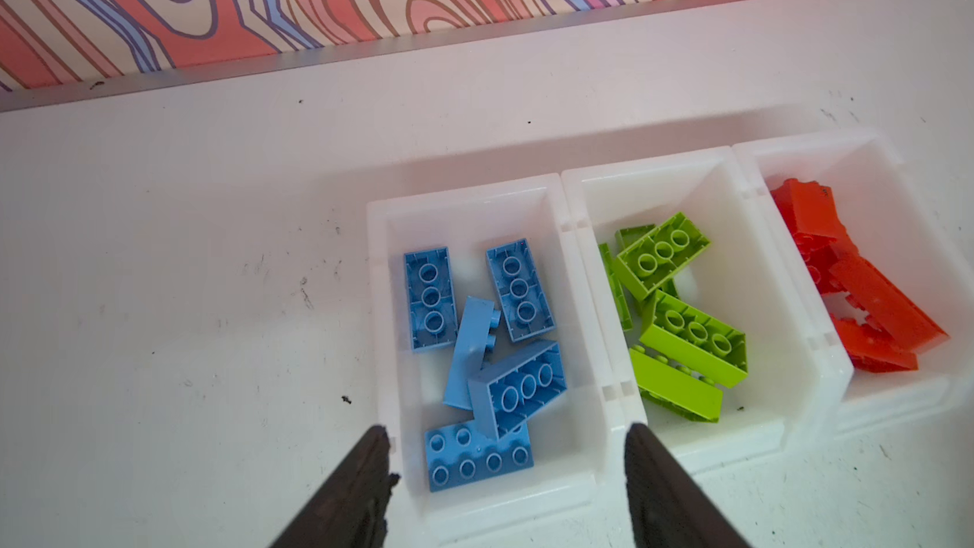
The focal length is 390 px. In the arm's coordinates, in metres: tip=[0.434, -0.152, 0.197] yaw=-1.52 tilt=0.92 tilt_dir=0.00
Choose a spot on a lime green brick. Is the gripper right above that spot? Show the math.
Lime green brick: pixel (684, 394)
Going straight down, the gripper lands at: (485, 439)
Gap right in the image: about 0.125 m
Gap up in the image: about 0.023 m
Image right, in the arm's axes = (cos(yaw), sin(yaw)) = (cos(-1.52), sin(-1.52)) = (0.051, -0.999)
Image up, in the arm's axes = (-sin(yaw), cos(yaw)) = (0.999, 0.051)
Move = gap right * image right + gap up * image up = 0.125 * (0.051, -0.999) + 0.023 * (0.999, 0.051) = (0.029, -0.124) m
New position = tip + move = (0.434, -0.152) + (0.029, -0.124) = (0.463, -0.276) m
Length of the move = sqrt(0.029^2 + (-0.124)^2) = 0.127 m
Lined up (within 0.02 m)? 0.127 >= 0.02, so no
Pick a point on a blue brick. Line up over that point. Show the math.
Blue brick: pixel (513, 273)
Going straight down, the gripper lands at: (485, 439)
Gap right in the image: about 0.019 m
Gap up in the image: about 0.097 m
Image right, in the arm's axes = (cos(yaw), sin(yaw)) = (cos(-1.52), sin(-1.52)) = (0.051, -0.999)
Image up, in the arm's axes = (-sin(yaw), cos(yaw)) = (0.999, 0.051)
Move = gap right * image right + gap up * image up = 0.019 * (0.051, -0.999) + 0.097 * (0.999, 0.051) = (0.098, -0.014) m
New position = tip + move = (0.434, -0.152) + (0.098, -0.014) = (0.532, -0.166) m
Length of the move = sqrt(0.098^2 + (-0.014)^2) = 0.099 m
Lined up to begin with (within 0.02 m)? 0.099 >= 0.02, so no
